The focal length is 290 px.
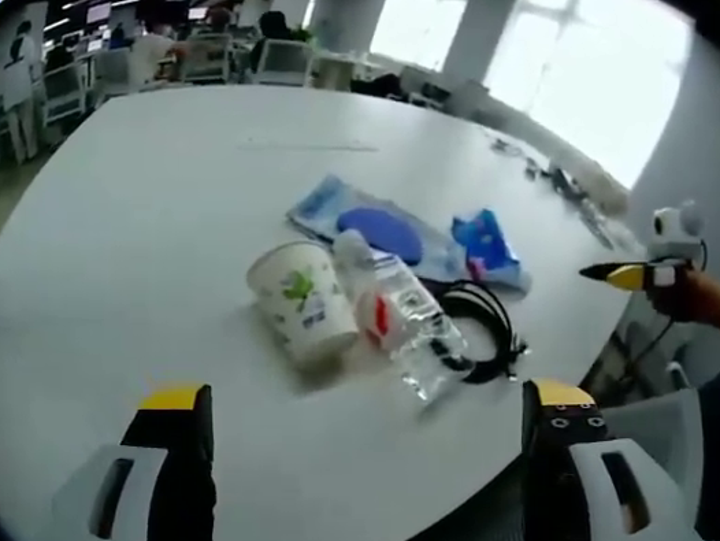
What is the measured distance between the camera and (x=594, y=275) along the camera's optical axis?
307 mm

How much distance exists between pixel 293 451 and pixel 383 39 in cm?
466.4

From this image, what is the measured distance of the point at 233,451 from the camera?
0.158 metres

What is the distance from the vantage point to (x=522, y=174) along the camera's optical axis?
34.19 inches

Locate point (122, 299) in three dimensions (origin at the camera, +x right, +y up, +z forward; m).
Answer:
(-0.222, -0.028, 0.203)

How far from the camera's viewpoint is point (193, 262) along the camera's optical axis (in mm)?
261

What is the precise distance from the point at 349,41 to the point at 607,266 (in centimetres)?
515.7

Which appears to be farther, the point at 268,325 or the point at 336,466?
the point at 268,325

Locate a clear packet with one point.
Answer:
(401, 307)

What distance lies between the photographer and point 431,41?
2.610 meters

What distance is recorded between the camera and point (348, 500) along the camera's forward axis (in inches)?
6.06

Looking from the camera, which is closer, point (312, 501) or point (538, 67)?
point (312, 501)

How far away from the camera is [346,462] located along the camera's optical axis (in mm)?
175

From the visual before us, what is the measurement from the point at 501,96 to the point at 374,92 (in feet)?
3.996

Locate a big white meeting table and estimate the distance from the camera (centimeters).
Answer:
(138, 228), 26.6 centimeters

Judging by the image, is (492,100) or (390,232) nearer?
(390,232)

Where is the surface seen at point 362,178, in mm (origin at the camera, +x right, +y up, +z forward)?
(4, 154, 473)

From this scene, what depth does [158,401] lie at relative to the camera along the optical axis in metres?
0.080

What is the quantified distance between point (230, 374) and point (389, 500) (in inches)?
5.99
